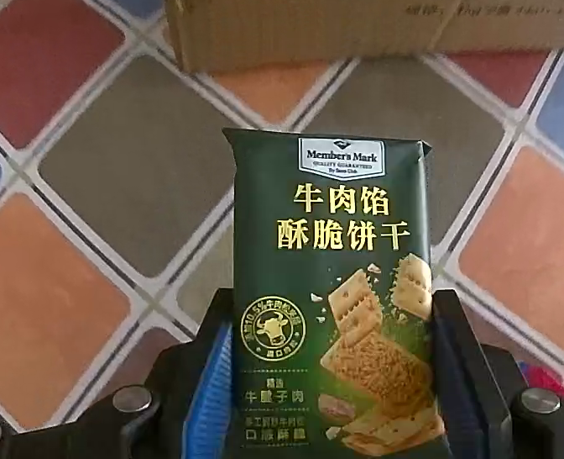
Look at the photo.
[request] Need to know how much deeper pixel (305, 10) is than pixel (95, 456).
[reply] Approx. 8.8cm.
[request] Calculate the distance from pixel (373, 159) to pixel (305, 10).
[reply] Approx. 6.8cm.
[request] Between pixel (537, 121) and pixel (238, 343), which is at greater depth?
[reply] Pixel (537, 121).
[request] In this picture, how far from the camera is pixel (373, 159)?
[reply] Approx. 12.0cm.
[request] Report the depth value at pixel (88, 13).
[reply] Approx. 20.2cm.
[request] How far do you reckon pixel (95, 456) is from pixel (537, 121)?
[reply] Approx. 20.9cm.
[request] need distance pixel (238, 343) to pixel (326, 4)
[reply] Approx. 11.0cm.
